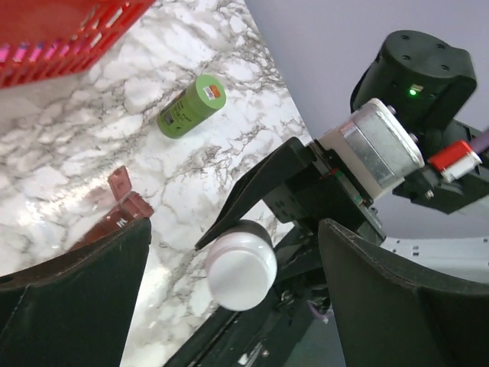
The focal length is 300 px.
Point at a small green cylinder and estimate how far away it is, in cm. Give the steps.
Position in the image: (202, 99)
Edges: (180, 93), (201, 122)
Span in the image = sqrt((201 - 180)^2 + (122 - 93)^2) = 36 px
Real span: about 4.7 cm
Distance = focal length * real span / span in the image = 300 * 4.7 / 36 = 39.2 cm
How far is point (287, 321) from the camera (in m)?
0.522
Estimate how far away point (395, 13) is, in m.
0.579
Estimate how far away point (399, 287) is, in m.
0.070
